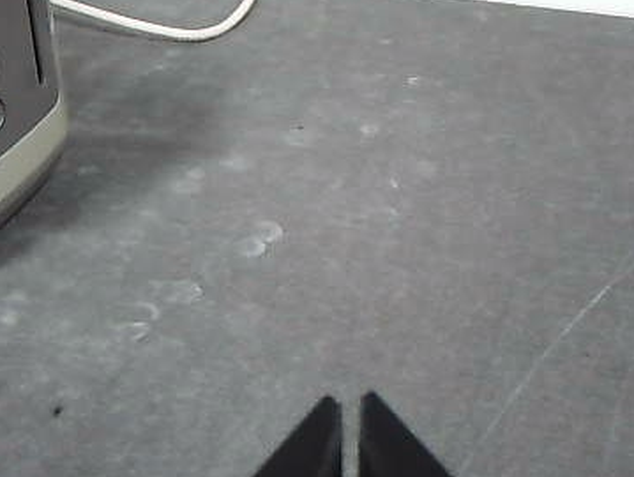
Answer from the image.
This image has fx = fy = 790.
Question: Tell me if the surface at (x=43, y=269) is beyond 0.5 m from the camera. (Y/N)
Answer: N

